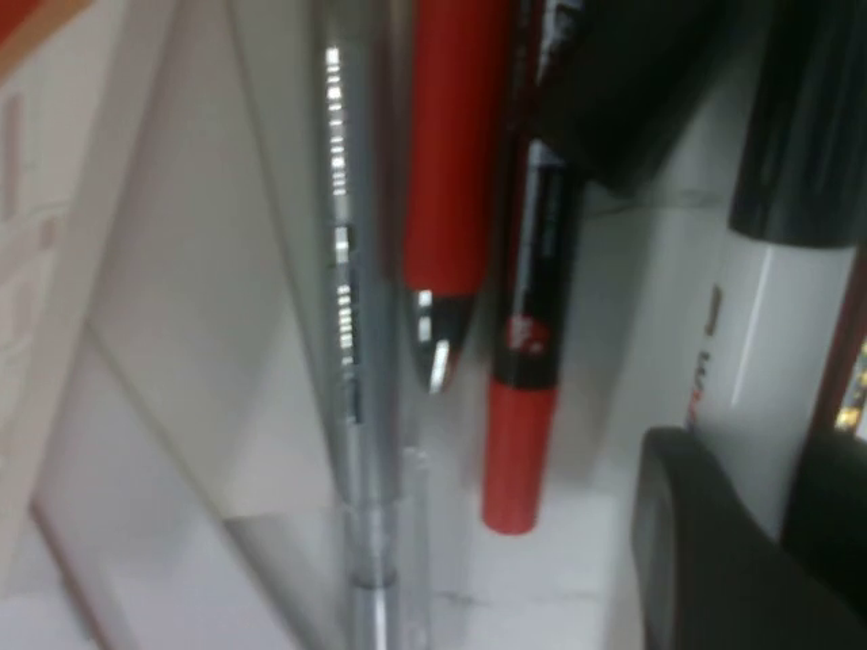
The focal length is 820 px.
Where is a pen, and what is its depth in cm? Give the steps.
Position in the image: (462, 37)
Edges: (409, 193), (493, 197)
Size in pixels = √((493 - 409)² + (197 - 193)²) = 84 px
True size ≈ 1.1 cm
Distance from the camera = focal length × true size / size in pixels = 820 × 1.1 / 84 = 10.7 cm
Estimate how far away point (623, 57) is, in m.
0.100
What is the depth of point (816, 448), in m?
0.105
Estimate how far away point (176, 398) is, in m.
0.127
